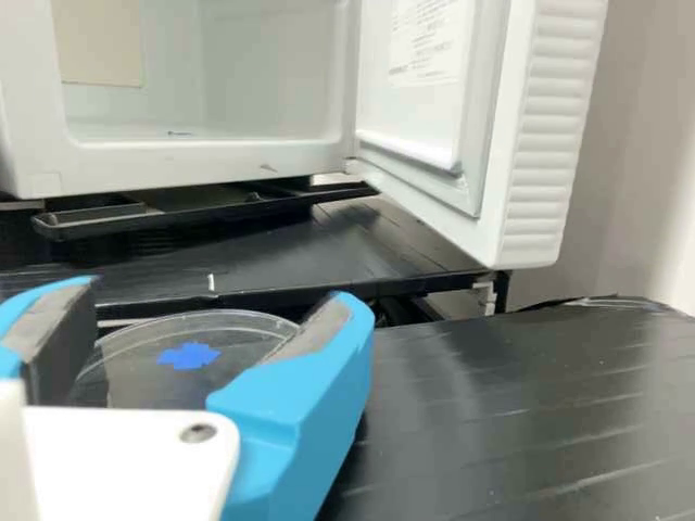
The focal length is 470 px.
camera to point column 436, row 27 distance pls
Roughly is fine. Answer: about 11in
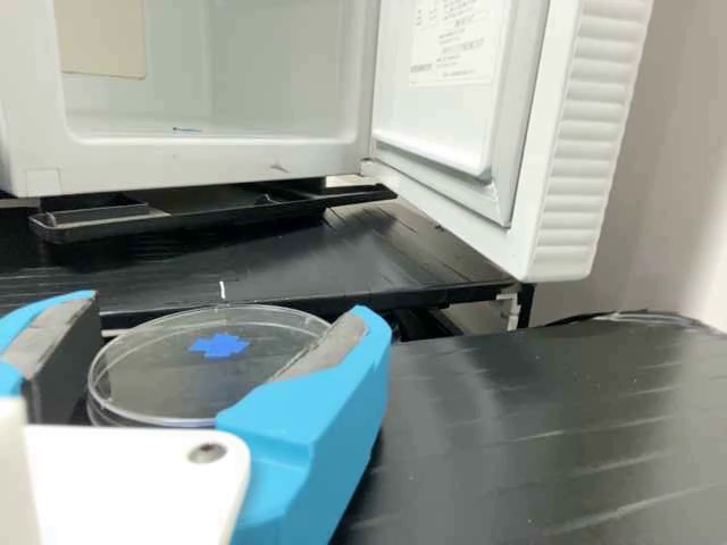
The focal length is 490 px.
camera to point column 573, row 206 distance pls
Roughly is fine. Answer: about 8in
